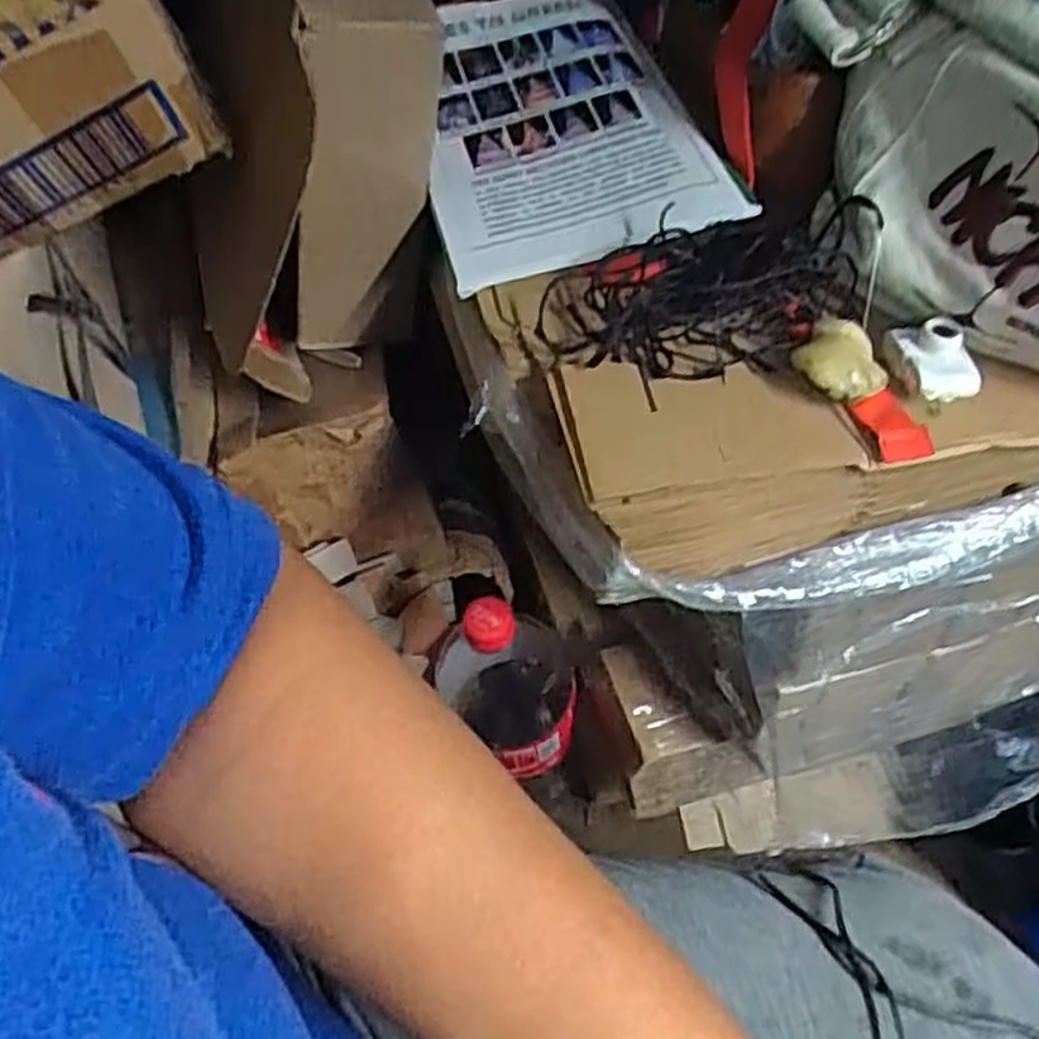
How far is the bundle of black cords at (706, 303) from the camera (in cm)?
46.7
